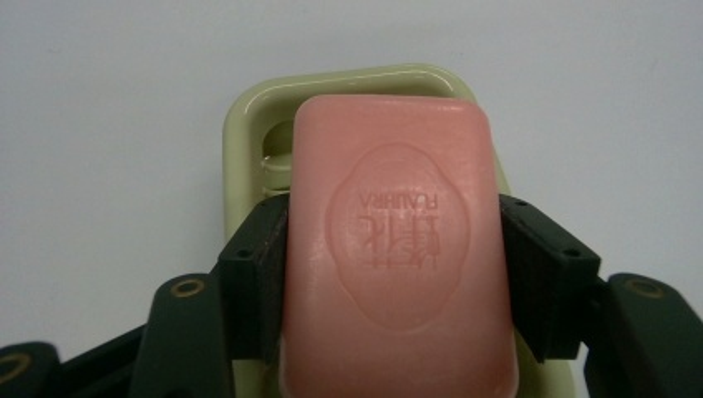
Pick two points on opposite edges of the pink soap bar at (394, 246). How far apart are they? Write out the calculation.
Physical span ≈ 4.8 cm
Endpoints: (287, 246), (501, 246)
Apparent span = 501 - 287 = 214 px
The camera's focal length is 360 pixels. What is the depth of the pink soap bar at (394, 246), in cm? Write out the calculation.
Depth = focal length × physical span / apparent span = 360 × 4.8 / 214 = 8.1 cm
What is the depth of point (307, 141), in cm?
8.5
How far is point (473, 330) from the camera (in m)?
0.075
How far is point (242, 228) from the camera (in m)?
0.079
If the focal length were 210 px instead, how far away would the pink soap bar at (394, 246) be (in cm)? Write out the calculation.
Depth = focal length × physical span / apparent span = 210 × 4.8 / 214 = 4.7 cm
